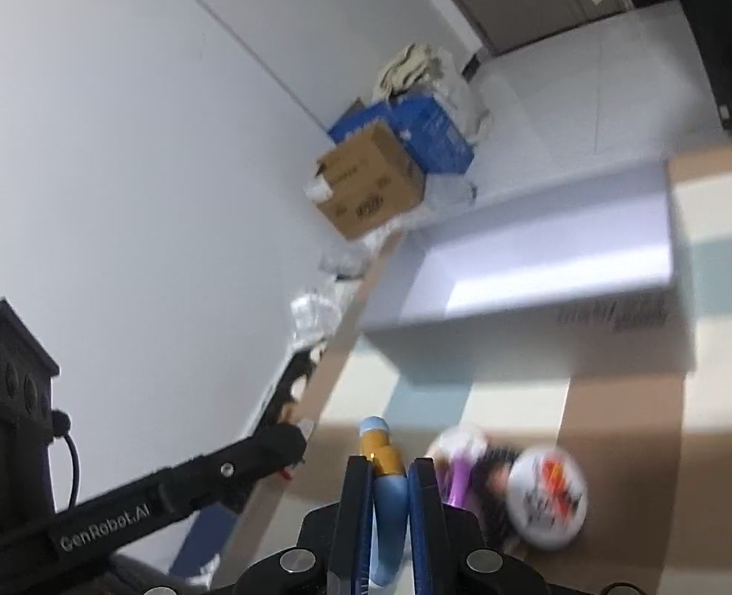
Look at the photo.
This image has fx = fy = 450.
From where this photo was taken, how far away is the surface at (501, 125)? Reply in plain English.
About 5.2 feet from the camera.
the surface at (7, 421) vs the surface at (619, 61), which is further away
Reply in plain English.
The surface at (619, 61), it's more distant.
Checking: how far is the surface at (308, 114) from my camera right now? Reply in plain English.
Roughly 4.6 feet.
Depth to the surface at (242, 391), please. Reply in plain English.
The camera is 3.7 feet from the surface at (242, 391).
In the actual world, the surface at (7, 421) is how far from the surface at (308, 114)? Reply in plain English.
About 4.7 feet.
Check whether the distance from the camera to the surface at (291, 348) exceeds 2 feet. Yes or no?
yes
